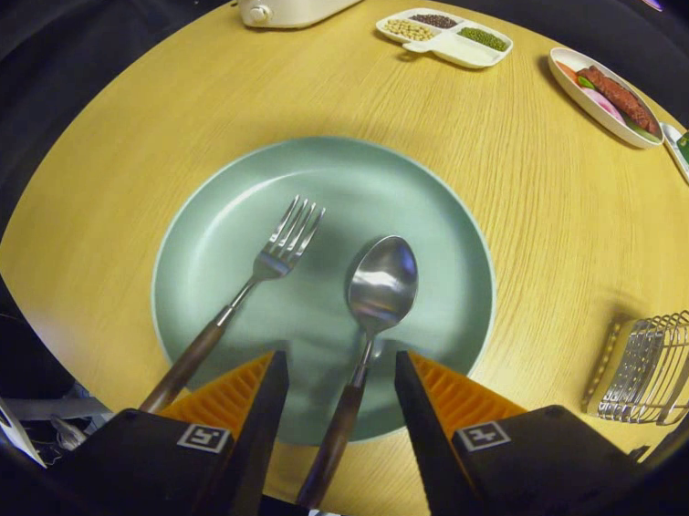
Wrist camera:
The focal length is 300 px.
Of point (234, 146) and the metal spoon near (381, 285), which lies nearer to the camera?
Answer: The metal spoon near (381, 285).
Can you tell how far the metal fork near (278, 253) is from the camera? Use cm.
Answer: 18.6 cm.
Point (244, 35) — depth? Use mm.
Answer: 296 mm.
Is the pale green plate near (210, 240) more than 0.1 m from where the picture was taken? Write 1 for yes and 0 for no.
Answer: 1
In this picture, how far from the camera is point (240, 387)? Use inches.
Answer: 4.3 in.
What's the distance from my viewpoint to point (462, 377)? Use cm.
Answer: 11.4 cm.
